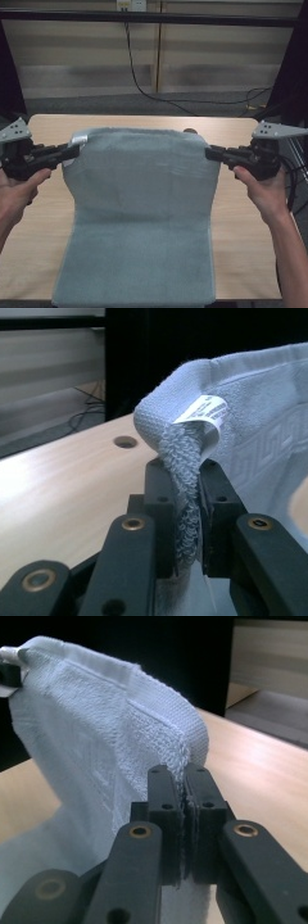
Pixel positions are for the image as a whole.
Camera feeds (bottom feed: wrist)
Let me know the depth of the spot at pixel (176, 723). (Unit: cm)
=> 12.5 cm
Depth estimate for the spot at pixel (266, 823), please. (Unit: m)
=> 0.377 m
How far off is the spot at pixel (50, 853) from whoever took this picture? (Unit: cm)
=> 39.2 cm
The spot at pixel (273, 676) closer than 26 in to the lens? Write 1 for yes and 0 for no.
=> 0
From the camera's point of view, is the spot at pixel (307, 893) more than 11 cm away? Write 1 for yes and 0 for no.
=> 0
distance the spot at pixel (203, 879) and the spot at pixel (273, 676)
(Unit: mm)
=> 1691 mm
